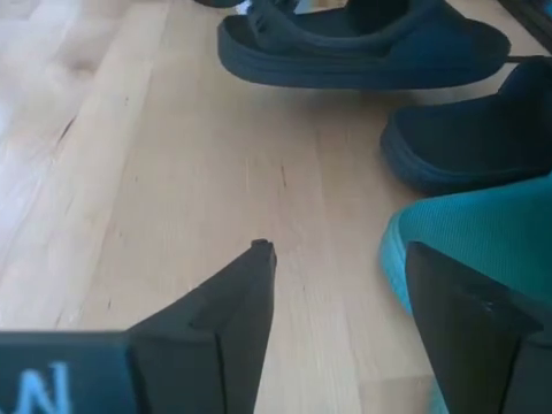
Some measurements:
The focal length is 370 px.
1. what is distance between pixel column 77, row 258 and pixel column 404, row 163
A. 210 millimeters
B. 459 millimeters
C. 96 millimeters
A
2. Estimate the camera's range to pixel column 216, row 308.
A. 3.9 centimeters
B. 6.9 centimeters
B
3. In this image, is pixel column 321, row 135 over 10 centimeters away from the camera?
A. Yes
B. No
A
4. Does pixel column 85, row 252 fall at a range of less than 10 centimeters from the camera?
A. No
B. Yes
A
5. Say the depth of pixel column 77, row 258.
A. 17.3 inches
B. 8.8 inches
B
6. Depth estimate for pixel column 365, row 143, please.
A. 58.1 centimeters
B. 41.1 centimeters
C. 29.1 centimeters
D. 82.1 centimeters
C
